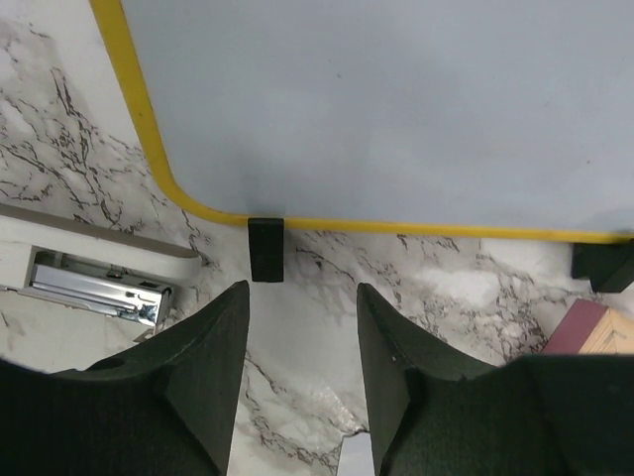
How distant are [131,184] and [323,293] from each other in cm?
10.1

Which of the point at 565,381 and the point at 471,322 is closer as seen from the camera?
the point at 565,381

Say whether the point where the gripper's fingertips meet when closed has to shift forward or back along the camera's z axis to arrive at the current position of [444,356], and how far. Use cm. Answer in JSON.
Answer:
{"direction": "back", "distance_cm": 7.0}

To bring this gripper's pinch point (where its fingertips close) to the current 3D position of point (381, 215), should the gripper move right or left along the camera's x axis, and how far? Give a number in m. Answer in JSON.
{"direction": "right", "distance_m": 0.035}

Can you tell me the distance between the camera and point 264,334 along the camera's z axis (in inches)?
7.18

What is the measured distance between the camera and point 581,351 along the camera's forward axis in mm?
173

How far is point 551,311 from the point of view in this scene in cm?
18.9

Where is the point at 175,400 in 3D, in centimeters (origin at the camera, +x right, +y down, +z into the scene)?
(-2.7, 2.9, 7.2)

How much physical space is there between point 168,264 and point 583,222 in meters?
0.181

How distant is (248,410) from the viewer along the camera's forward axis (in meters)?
0.184

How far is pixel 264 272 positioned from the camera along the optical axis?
0.161m

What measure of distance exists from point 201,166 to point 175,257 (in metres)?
0.040

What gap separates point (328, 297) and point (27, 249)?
124 mm

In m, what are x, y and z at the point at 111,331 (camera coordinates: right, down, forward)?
(-0.097, 0.041, 0.179)

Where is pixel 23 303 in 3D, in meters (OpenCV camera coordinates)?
(-0.136, 0.028, 0.176)

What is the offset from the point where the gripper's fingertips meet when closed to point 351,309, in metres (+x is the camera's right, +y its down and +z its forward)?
(0.021, 0.013, 0.034)

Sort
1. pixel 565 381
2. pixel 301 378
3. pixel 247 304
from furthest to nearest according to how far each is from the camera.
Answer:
pixel 301 378 > pixel 247 304 > pixel 565 381

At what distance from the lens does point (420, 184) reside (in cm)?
16.8

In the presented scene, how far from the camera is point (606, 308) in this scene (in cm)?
17.0

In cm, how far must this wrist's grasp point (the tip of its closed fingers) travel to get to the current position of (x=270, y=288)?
3.6

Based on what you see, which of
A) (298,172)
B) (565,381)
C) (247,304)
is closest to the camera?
(565,381)

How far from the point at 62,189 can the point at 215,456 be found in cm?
14.0

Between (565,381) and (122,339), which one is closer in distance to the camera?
(565,381)

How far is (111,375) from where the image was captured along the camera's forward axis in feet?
0.209

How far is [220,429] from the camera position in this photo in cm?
10.3

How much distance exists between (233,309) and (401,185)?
91mm
